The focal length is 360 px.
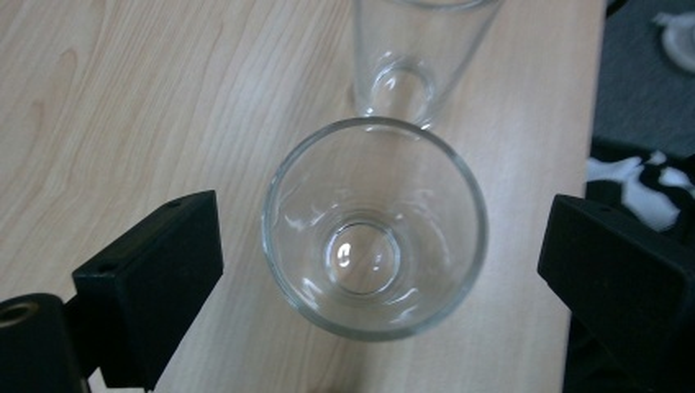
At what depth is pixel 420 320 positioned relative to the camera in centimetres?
9.4

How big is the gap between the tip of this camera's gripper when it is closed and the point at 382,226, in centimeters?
9.1

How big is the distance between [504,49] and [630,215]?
0.137 m

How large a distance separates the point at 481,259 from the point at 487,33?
201 mm

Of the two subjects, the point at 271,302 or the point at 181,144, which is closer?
the point at 271,302

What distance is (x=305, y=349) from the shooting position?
0.192m

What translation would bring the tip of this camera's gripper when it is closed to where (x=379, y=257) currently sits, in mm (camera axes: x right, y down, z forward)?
(9, 27, 90)

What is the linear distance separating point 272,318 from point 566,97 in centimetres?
22.7

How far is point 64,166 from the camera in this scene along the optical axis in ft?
0.726

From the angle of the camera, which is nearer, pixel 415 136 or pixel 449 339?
pixel 415 136

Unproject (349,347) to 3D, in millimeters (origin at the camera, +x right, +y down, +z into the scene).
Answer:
(1, 82, 192)

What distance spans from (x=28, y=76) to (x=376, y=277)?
26.7 cm

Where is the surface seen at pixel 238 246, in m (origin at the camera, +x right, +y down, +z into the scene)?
(-0.063, 0.029, 0.207)

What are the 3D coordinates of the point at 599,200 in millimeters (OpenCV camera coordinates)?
(164, 2, 230)

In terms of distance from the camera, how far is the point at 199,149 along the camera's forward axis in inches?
8.77

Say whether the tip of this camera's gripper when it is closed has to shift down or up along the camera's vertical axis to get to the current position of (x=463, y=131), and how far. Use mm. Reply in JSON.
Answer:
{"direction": "up", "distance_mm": 48}

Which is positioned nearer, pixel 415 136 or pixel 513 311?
pixel 415 136

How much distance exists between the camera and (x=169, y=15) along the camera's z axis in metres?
0.250

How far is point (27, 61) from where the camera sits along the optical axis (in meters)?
0.242

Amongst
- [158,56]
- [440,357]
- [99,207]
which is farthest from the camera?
[158,56]

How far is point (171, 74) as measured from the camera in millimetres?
237

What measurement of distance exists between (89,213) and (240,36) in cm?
14.9

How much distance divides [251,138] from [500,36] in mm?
180

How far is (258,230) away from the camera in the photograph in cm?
20.9

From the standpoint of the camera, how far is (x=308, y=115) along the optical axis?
0.748ft

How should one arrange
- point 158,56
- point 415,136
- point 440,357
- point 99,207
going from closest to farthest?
point 415,136 → point 440,357 → point 99,207 → point 158,56

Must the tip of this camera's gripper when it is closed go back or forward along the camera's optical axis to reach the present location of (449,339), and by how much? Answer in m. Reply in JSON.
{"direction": "forward", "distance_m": 0.078}
